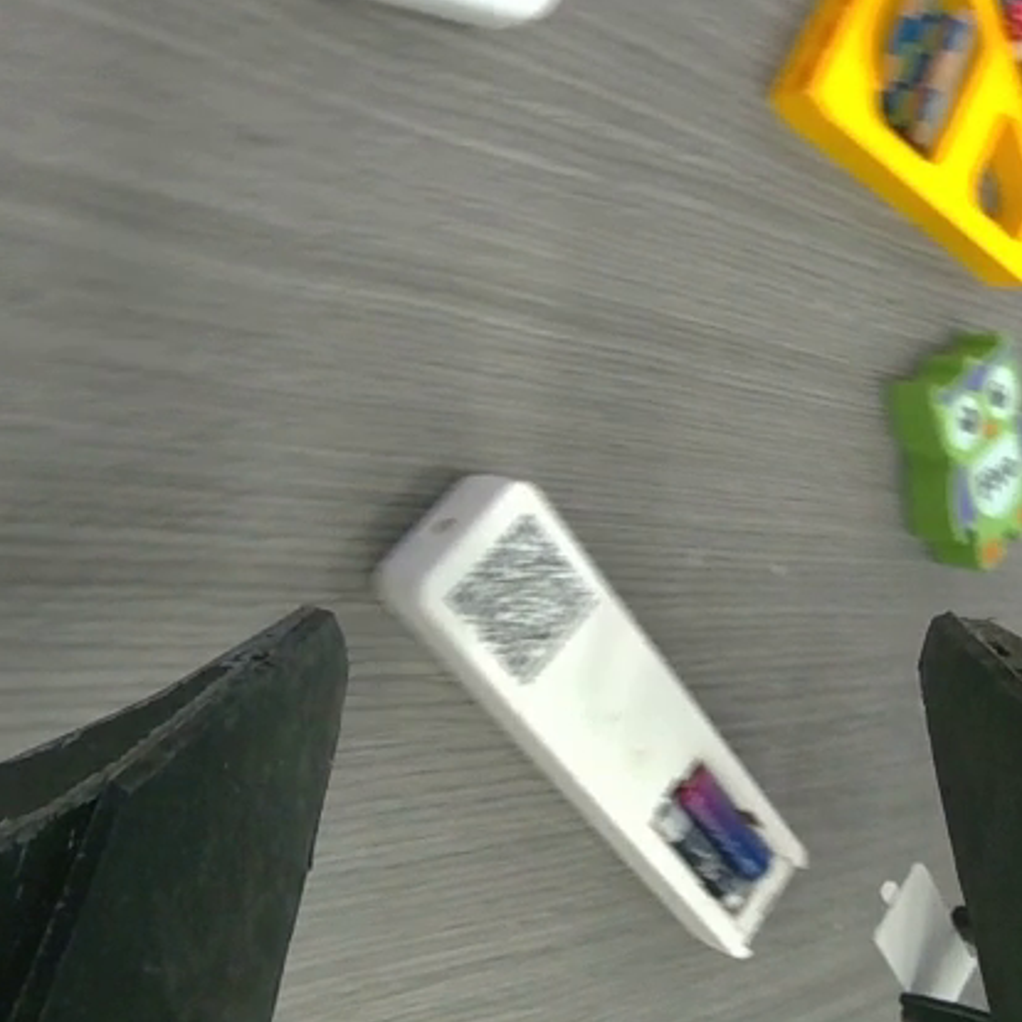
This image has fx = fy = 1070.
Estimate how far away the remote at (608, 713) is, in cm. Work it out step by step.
Actual size: about 3.8 cm
Opposite edges: (544, 773), (665, 661)
Size in the image = sqrt((665 - 544)^2 + (773 - 661)^2) = 165 px
Depth = focal length * actual size / size in the image = 1070 * 3.8 / 165 = 24.6 cm
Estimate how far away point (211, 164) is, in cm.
19.4
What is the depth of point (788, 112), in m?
0.292
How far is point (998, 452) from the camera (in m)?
0.351
